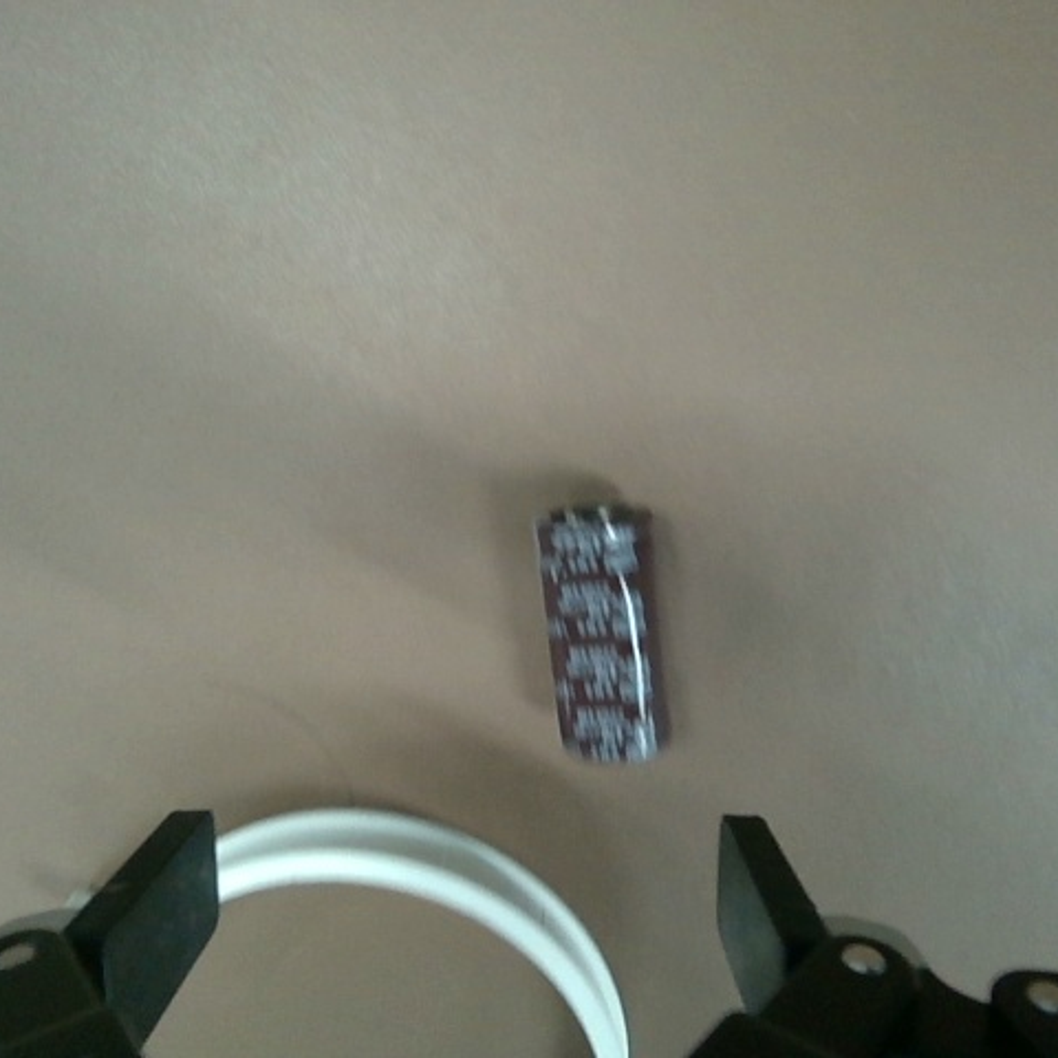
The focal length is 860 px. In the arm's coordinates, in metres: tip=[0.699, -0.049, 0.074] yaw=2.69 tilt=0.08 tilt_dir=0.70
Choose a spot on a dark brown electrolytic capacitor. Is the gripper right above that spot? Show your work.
Dark brown electrolytic capacitor: pixel (594, 549)
Where the gripper would land: (493, 713)
Error right in the picture ≈ 0.027 m
Error up in the picture ≈ 0.051 m
Picture right, in the arm's axes = (cos(yaw), sin(yaw)) = (cos(2.69), sin(2.69)) = (-0.900, 0.436)
Picture up, in the arm's axes = (-sin(yaw), cos(yaw)) = (-0.436, -0.900)
Move = error right · picture right + error up · picture up = 0.027 · (-0.900, 0.436) + 0.051 · (-0.436, -0.900) = (-0.047, -0.034) m
Target = tip + move = (0.699, -0.049) + (-0.047, -0.034) = (0.652, -0.083) m
Length of the move = √((-0.047)² + (-0.034)²) = 0.058 m
Lined up (within 0.02 m)? 0.058 ≥ 0.02, so no
